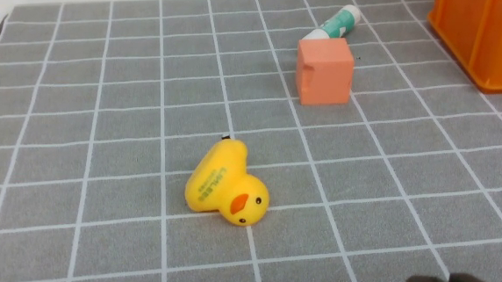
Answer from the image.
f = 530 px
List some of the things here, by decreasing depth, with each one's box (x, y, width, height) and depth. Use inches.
- teal and white tube: [303, 5, 58, 35]; 19.3 in
- orange block: [296, 38, 59, 67]; 15.3 in
- yellow rubber duck: [185, 139, 84, 87]; 11.3 in

